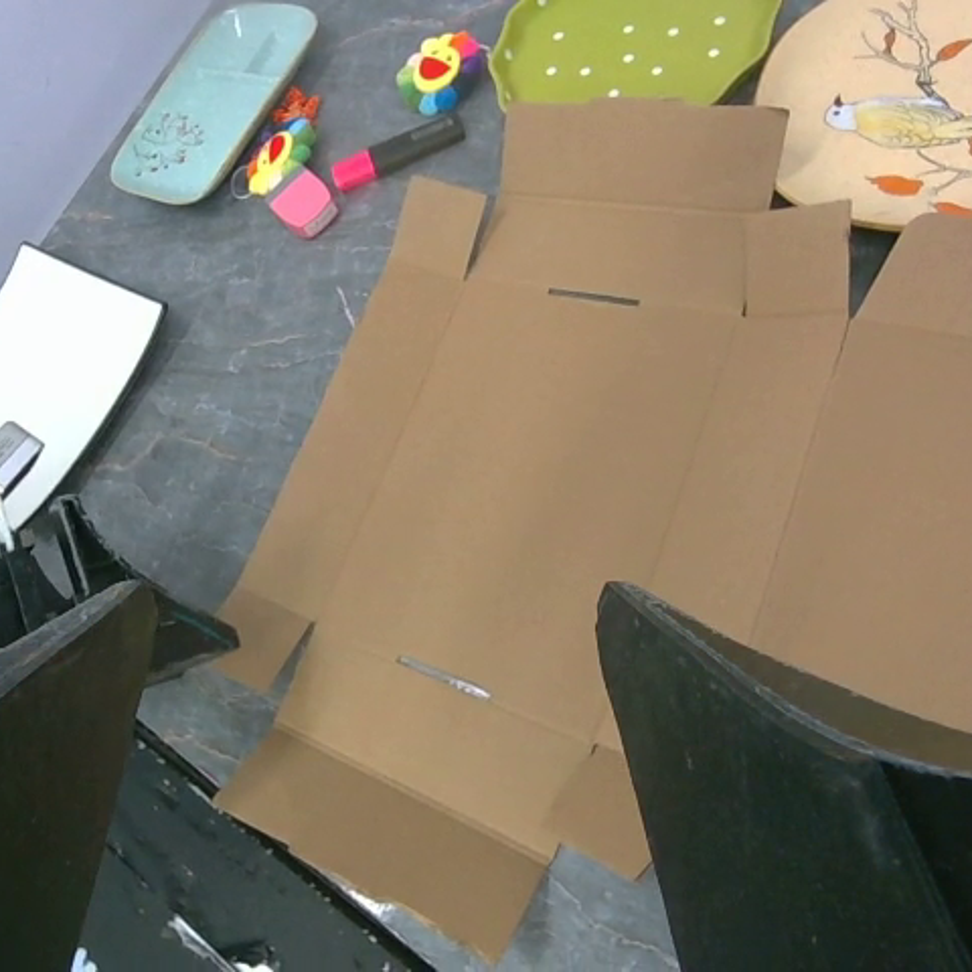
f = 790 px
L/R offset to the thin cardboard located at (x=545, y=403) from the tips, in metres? Right 0.104 m
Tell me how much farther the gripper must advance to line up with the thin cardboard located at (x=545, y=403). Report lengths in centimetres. 27.4 cm
